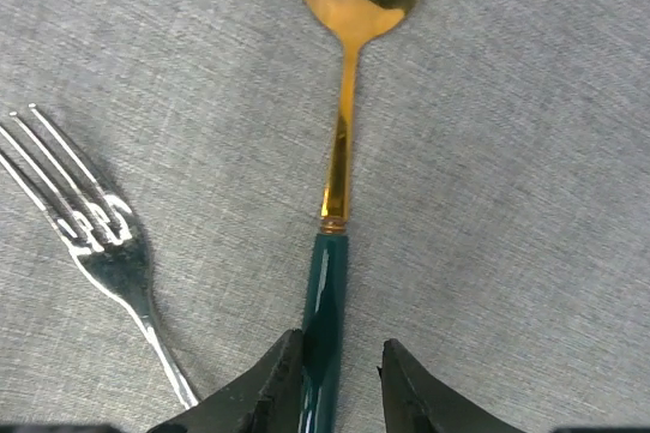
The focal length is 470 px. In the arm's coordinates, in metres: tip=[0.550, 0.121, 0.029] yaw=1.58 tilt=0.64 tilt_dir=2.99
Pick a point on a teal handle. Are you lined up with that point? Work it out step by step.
Teal handle: pixel (331, 248)
Where the gripper would land if lowered vertically: (337, 338)
Error right in the image ≈ -0.002 m
Error up in the image ≈ 0.029 m
Image right, in the arm's axes = (cos(yaw), sin(yaw)) = (cos(1.58), sin(1.58)) = (-0.009, 1.000)
Image up, in the arm's axes = (-sin(yaw), cos(yaw)) = (-1.000, -0.009)
Move = error right * image right + error up * image up = -0.002 * (-0.009, 1.000) + 0.029 * (-1.000, -0.009) = (-0.029, -0.002) m
Goal = tip + move = (0.550, 0.121) + (-0.029, -0.002) = (0.521, 0.119) m
Distance to move = sqrt((-0.029)^2 + (-0.002)^2) = 0.029 m
Lined up (within 0.02 m)? 0.029 >= 0.02, so no
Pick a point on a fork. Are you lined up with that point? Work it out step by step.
Fork: pixel (98, 212)
Where the gripper would land if lowered vertically: (337, 338)
Error right in the image ≈ -0.073 m
Error up in the image ≈ 0.042 m
Image right, in the arm's axes = (cos(yaw), sin(yaw)) = (cos(1.58), sin(1.58)) = (-0.009, 1.000)
Image up, in the arm's axes = (-sin(yaw), cos(yaw)) = (-1.000, -0.009)
Move = error right * image right + error up * image up = -0.073 * (-0.009, 1.000) + 0.042 * (-1.000, -0.009) = (-0.041, -0.073) m
Goal = tip + move = (0.550, 0.121) + (-0.041, -0.073) = (0.509, 0.048) m
Distance to move = sqrt((-0.041)^2 + (-0.073)^2) = 0.084 m
Lined up (within 0.02 m)? 0.084 >= 0.02, so no
